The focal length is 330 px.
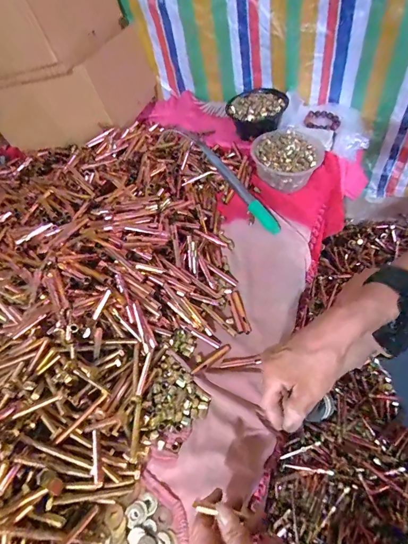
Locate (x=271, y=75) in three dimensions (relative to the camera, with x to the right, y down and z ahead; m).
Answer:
(0.191, -0.554, 0.925)

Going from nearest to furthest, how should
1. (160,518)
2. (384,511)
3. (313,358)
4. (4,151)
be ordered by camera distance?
(313,358) → (160,518) → (384,511) → (4,151)

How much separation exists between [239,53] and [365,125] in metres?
0.41

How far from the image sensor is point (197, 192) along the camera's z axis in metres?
0.82

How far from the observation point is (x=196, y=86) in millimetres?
1017

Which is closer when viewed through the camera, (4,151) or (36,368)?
(36,368)

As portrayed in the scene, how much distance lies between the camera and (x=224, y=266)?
66.4cm

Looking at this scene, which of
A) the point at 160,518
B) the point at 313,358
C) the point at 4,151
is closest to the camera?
the point at 313,358

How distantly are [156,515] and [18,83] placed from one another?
3.877 feet

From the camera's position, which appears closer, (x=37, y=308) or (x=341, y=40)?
(x=37, y=308)

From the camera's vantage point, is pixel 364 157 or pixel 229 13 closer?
pixel 229 13

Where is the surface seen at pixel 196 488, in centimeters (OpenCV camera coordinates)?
(-1.0, 28.7, 43.4)

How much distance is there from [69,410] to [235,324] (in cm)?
28.9

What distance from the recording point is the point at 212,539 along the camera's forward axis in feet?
1.08

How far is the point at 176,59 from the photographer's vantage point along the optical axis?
0.97 metres

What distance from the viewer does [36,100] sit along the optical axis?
3.428ft

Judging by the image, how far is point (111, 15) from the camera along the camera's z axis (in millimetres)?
876

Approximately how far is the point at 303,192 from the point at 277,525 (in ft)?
2.39

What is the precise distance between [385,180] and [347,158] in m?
0.27

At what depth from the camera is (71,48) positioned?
0.94m

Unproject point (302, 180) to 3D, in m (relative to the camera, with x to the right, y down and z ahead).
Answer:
(0.222, -0.206, 0.740)

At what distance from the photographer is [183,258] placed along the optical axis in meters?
0.64

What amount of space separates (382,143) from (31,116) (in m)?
1.12
